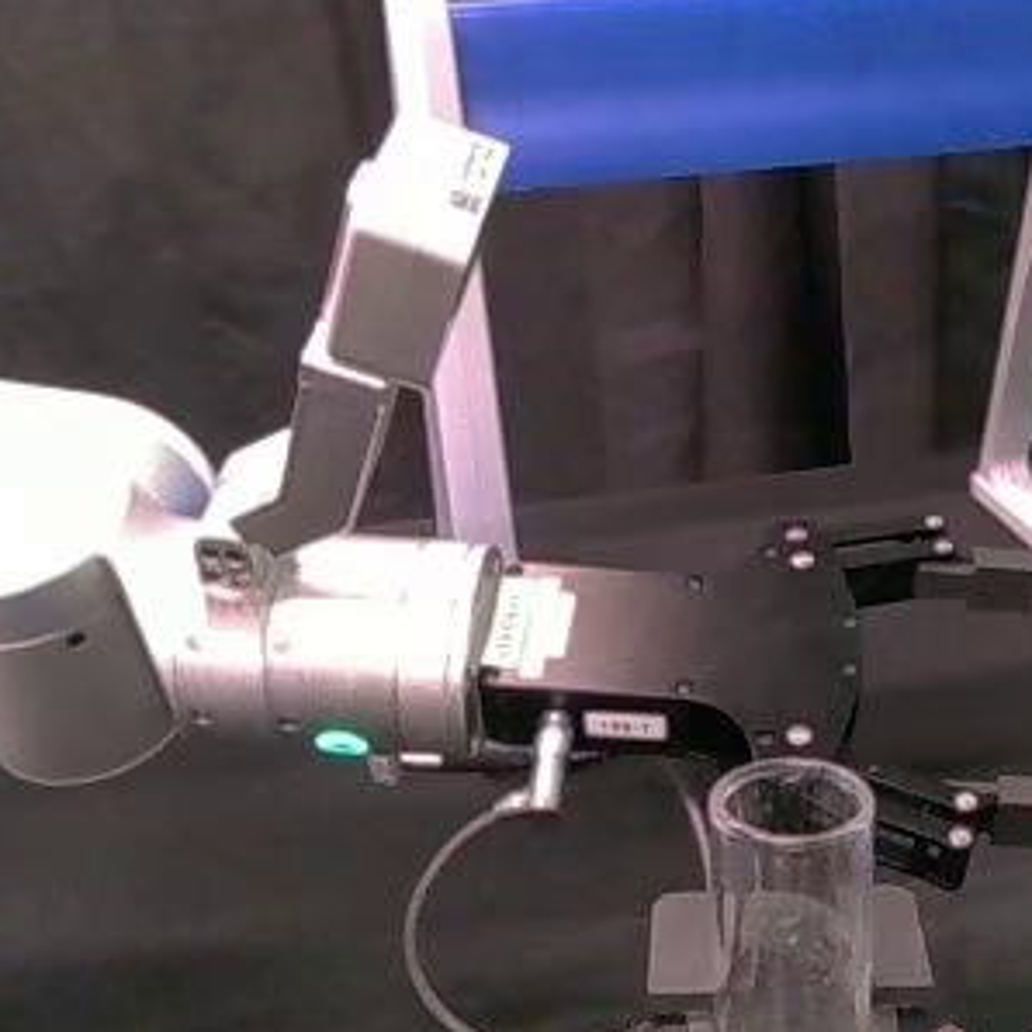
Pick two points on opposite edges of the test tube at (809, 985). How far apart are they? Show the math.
True span ≈ 1.5 cm
Edge pixels: (725, 985), (867, 985)
Span in pixels = 867 - 725 = 142 px
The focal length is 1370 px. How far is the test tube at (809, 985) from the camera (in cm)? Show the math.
Distance = focal length × true span / span in pixels = 1370 × 1.5 / 142 = 14.5 cm
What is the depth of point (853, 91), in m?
0.520
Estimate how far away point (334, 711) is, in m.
0.344
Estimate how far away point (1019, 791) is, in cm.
32.7
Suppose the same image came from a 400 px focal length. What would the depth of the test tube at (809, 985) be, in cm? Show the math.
Distance = focal length × true span / span in pixels = 400 × 1.5 / 142 = 4.2 cm
